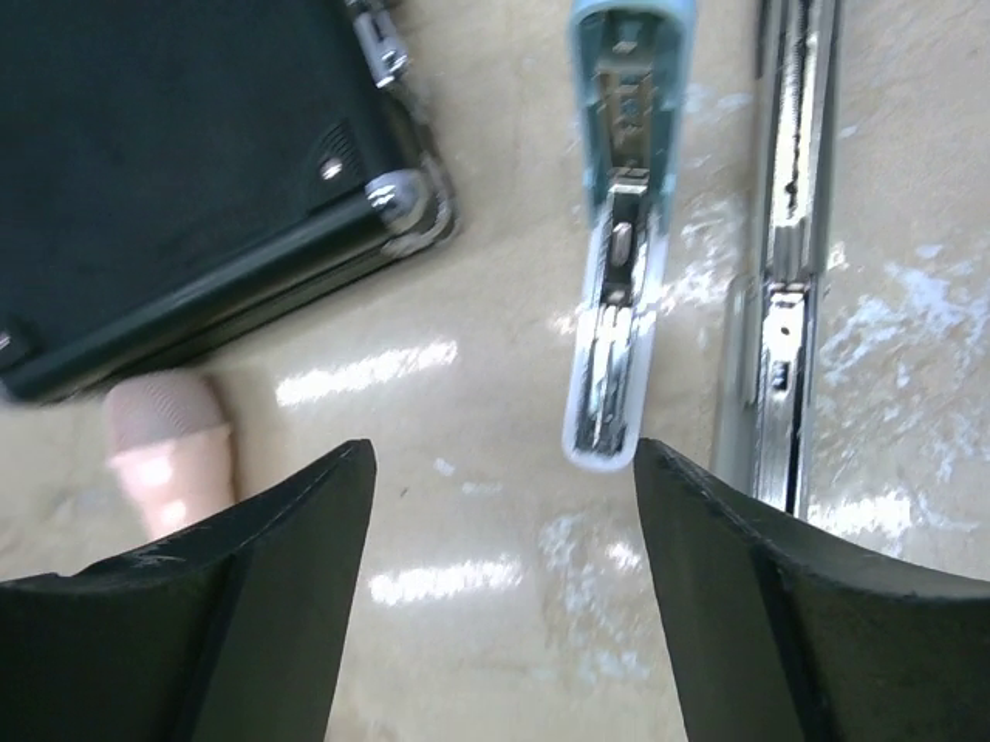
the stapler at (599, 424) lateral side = right
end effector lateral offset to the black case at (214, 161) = left 10.3 cm
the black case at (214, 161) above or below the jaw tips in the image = above
